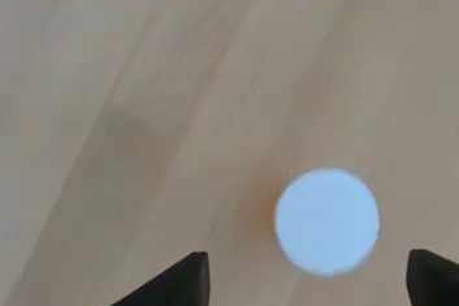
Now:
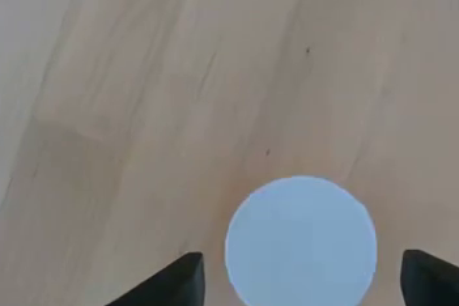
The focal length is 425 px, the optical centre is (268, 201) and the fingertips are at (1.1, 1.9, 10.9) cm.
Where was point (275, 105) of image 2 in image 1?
[299, 116]
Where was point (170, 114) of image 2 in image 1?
[219, 113]
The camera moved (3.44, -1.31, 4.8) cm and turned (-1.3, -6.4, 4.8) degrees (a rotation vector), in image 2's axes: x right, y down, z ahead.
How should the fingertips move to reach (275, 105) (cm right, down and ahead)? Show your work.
Same point in image 1: (299, 116)
Lens distortion: small
Without the rotation = (299, 116) rotated by (1.3, 6.4, -4.8) degrees = (340, 100)
Shift in x = 340 - 275 = 65 px
Pixels from centre = 340 - 268 = 72 px
Depth = (focal length · move right - pixels from centre · move ahead) / shift = (425 · 3.44 - 72 · 4.8) / 65 = (1462 - 345.6) / 65 = 1116.4 / 65 = 17.2 cm
Right of the camera = (x - centre x) · depth / focal length = (275 - 268) · 17.2 / 425 = 0.3 cm
Down from the camera = (y - centre y) · depth / focal length = (105 - 201) · 17.2 / 425 = -3.9 cm
From the fingertips = (right, down, depth) - fingertips = (0.3, -3.9, 17.2) - (1.1, 1.9, 10.9) = (-0.8, -5.8, 6.3) cm
Is that point where the fingertips would close? no
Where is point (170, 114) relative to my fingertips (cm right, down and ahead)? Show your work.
Same point in image 1: (219, 113)
Lens distortion: small
Without the rotation = (219, 113) rotated by (1.3, 6.4, -4.8) degrees = (259, 106)
Shift in x = 259 - 170 = 89 px
Pixels from centre = 259 - 268 = -9 px
Depth = (focal length · move right - pixels from centre · move ahead) / shift = (425 · 3.44 - (-9) · 4.8) / 89 = (1462 - (-43.2)) / 89 = 1505.2 / 89 = 16.9 cm
Right of the camera = (x - centre x) · depth / focal length = (170 - 268) · 16.9 / 425 = -3.9 cm
Down from the camera = (y - centre y) · depth / focal length = (114 - 201) · 16.9 / 425 = -3.5 cm
From the fingertips = (right, down, depth) - fingertips = (-3.9, -3.5, 16.9) - (1.1, 1.9, 10.9) = (-5.0, -5.4, 6.0) cm
Is that point where the fingertips would close? no
